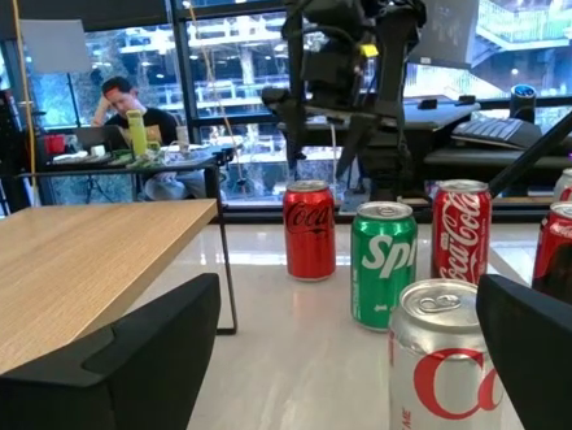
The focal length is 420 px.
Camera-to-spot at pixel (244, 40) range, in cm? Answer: 338.9 cm
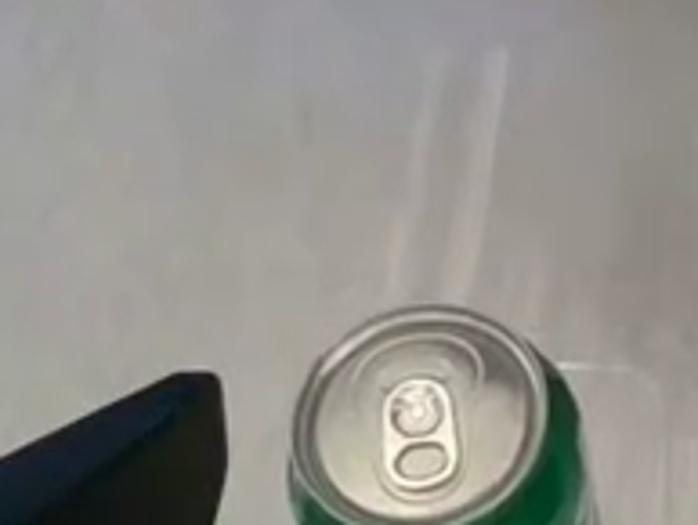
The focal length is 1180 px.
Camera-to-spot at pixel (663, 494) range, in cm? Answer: 34.2 cm
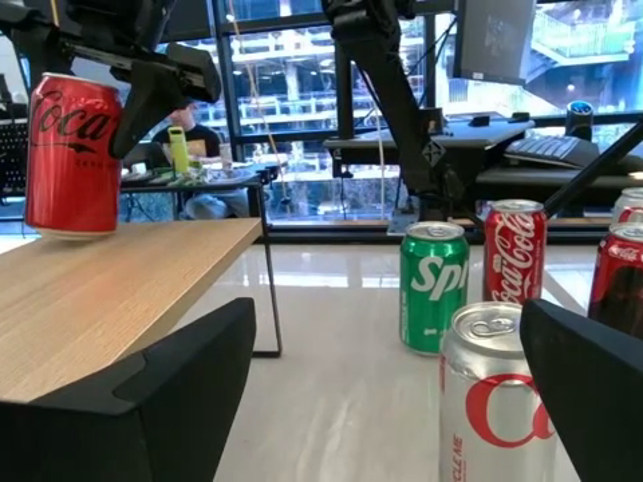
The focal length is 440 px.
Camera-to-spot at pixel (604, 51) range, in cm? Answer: 299.0 cm
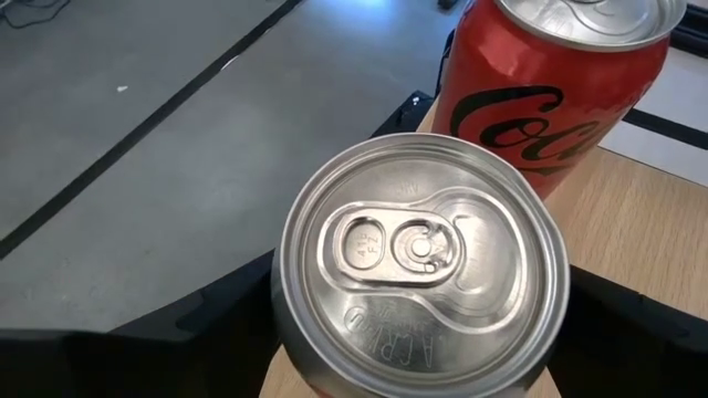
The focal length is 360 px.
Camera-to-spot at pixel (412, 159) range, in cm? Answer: 8.6 cm
